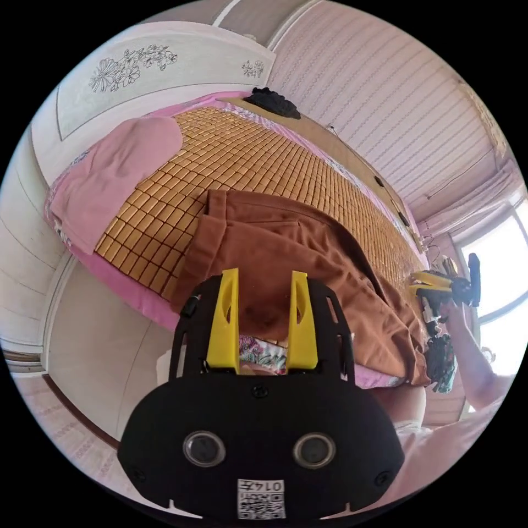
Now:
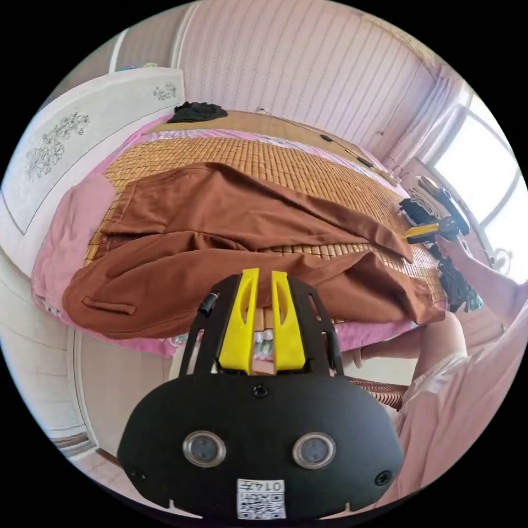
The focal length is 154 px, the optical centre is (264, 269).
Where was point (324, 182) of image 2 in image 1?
[368, 228]
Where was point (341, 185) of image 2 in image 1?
[379, 237]
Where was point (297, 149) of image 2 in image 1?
[353, 184]
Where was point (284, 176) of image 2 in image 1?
[338, 208]
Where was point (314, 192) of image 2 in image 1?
[358, 236]
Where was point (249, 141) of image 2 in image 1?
[316, 156]
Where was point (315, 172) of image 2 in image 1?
[363, 215]
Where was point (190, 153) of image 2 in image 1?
[261, 143]
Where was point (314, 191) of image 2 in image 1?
[358, 234]
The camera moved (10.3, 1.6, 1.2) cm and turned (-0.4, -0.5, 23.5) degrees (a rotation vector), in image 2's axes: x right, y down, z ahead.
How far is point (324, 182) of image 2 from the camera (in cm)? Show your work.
Same point in image 1: (368, 228)
Lens distortion: too large to triangulate
Depth ≈ 59.0 cm
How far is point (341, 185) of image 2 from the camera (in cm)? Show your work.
Same point in image 1: (379, 237)
Lens distortion: too large to triangulate
Depth ≈ 61.9 cm
